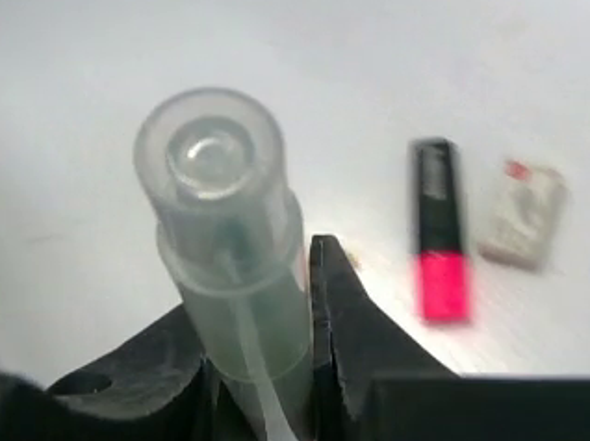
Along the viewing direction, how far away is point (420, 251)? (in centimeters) It's roughly 39.3 centimeters from the lens.
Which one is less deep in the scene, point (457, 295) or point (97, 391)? Going with point (97, 391).
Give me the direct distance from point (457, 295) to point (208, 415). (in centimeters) About 31.1 centimeters.
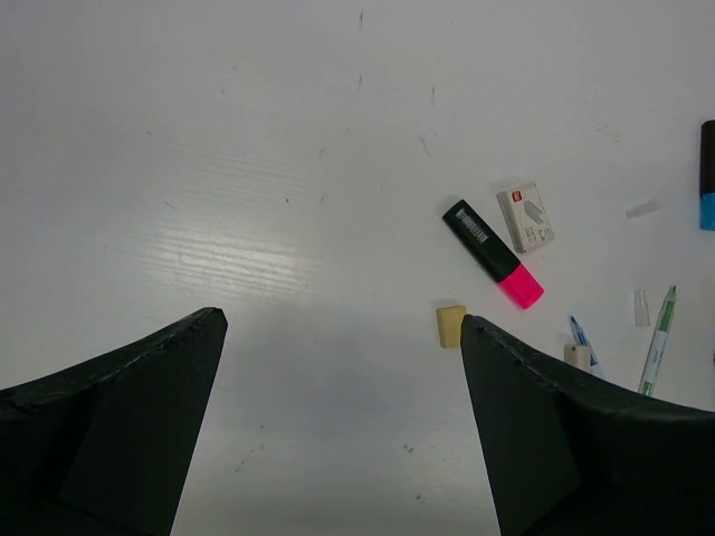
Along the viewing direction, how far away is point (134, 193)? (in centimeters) It's roughly 32.7 centimeters from the lens.
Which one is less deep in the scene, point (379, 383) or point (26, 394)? Going with point (26, 394).
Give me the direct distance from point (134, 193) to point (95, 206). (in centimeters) About 2.9 centimeters.
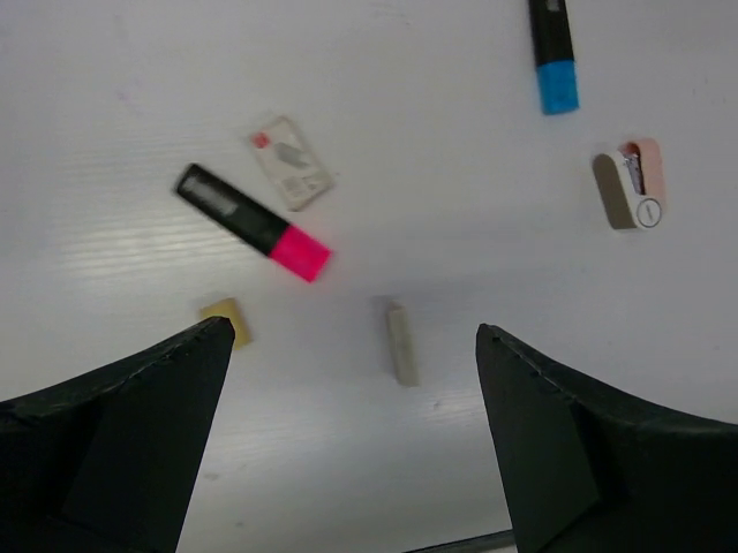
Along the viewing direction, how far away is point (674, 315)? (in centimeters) It's roughly 35.9 centimeters from the lens.
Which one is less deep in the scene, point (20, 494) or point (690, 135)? Going with point (20, 494).
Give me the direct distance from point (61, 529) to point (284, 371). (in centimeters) About 23.7 centimeters.
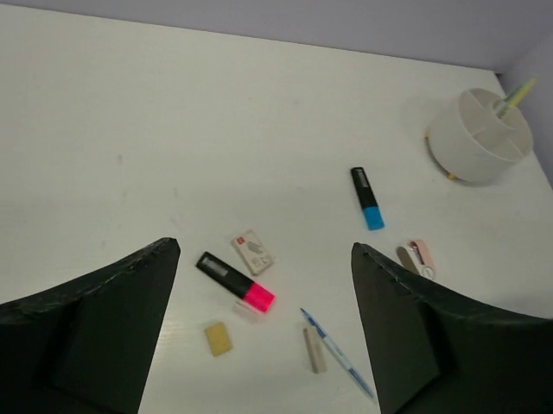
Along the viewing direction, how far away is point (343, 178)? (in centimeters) It's roughly 54.2 centimeters from the lens.
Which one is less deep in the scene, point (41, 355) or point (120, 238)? Going with point (41, 355).
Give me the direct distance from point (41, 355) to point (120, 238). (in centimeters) About 37.6 centimeters.
